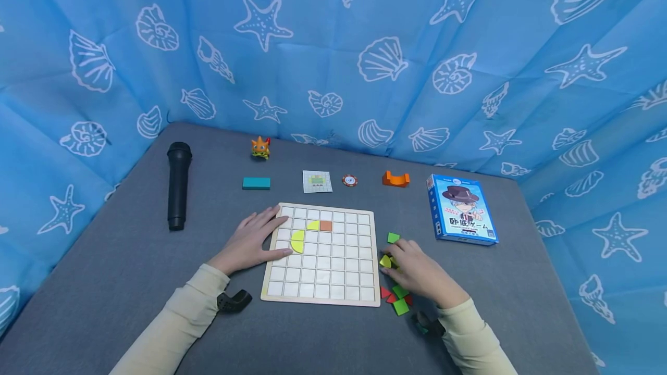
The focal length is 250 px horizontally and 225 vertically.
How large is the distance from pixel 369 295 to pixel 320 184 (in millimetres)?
295

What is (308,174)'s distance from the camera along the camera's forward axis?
24.62 inches

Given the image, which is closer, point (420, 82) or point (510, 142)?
point (420, 82)

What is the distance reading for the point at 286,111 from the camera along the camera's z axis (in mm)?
615

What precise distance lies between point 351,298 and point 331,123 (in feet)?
1.500

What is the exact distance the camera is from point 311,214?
0.562 meters

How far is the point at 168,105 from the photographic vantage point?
640mm

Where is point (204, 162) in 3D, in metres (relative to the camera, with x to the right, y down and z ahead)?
(-0.309, -0.066, 0.611)

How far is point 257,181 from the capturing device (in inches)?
22.94

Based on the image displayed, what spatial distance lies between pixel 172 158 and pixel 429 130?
612 millimetres

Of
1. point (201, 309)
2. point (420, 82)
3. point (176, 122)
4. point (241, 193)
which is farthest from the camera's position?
point (176, 122)

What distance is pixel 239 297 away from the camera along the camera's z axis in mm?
424

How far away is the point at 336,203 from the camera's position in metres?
0.590

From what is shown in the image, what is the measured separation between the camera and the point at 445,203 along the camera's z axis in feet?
1.954

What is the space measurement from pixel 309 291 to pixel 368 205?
25.3 centimetres

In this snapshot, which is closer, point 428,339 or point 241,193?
point 428,339

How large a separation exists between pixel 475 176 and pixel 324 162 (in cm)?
43.9

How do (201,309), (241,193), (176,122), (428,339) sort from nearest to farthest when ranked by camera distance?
(201,309), (428,339), (241,193), (176,122)

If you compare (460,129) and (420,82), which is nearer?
(420,82)

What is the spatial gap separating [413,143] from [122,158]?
26.99 inches

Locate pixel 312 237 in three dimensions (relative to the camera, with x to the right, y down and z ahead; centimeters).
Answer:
(-3.5, 12.1, 53.0)

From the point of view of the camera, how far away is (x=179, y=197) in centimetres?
52.9

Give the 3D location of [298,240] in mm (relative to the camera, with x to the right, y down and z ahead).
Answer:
(-64, 126, 518)
